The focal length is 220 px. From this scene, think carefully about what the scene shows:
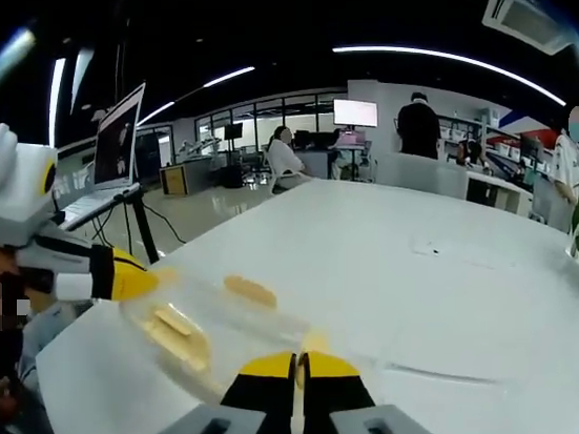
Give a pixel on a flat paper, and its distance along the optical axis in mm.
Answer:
(432, 249), 372 mm

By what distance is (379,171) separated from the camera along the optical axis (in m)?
0.935

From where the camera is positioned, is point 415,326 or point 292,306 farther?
point 292,306

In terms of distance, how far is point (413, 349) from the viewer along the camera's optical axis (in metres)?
0.174

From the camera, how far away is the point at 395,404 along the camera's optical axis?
121 mm

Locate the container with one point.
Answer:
(222, 317)

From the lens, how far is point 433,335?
0.606 feet

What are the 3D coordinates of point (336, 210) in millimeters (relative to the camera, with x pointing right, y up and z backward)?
(132, 19, -610)

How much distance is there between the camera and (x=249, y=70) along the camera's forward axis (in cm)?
334.5

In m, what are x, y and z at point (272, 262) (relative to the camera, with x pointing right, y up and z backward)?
(-0.029, -0.076, -0.367)

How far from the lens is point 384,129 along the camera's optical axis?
3504 millimetres

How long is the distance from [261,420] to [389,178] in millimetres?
1020

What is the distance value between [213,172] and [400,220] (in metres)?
4.489

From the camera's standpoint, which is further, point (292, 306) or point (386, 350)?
point (292, 306)

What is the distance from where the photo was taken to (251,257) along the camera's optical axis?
0.383 m

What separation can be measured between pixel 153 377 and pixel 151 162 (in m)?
5.851

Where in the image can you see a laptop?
[117, 144]

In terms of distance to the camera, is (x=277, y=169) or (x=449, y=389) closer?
(x=449, y=389)

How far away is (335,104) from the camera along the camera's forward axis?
90.05 inches

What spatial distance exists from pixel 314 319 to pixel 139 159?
19.231ft
